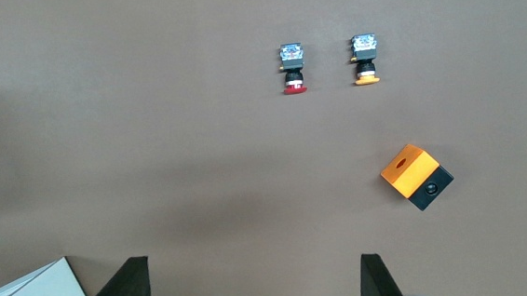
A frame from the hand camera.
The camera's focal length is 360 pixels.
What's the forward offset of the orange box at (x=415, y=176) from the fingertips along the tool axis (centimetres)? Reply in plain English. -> Measured along the approach axis, the fingertips are short of the orange box at (x=415, y=176) by 37.4 cm.
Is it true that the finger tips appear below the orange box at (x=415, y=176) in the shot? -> Yes.
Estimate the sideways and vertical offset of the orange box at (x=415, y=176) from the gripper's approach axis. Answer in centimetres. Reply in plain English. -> To line the gripper up with the orange box at (x=415, y=176) in its own frame, it should move 22.1 cm to the right and 5.3 cm down.
